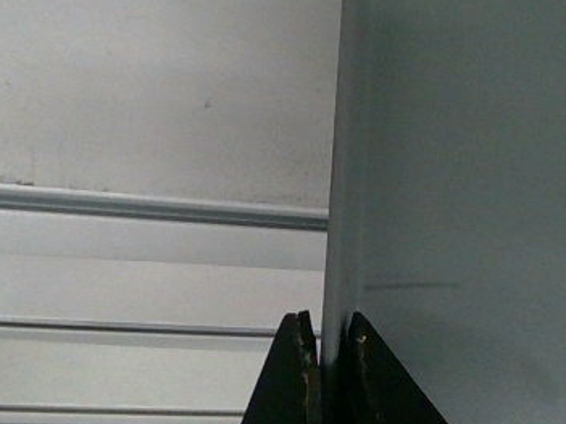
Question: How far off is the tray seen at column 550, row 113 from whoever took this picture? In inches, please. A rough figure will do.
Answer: About 5 inches

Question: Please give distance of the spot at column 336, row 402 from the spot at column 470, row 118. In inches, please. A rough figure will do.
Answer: About 2 inches

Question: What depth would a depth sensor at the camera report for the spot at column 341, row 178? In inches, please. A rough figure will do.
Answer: About 4 inches

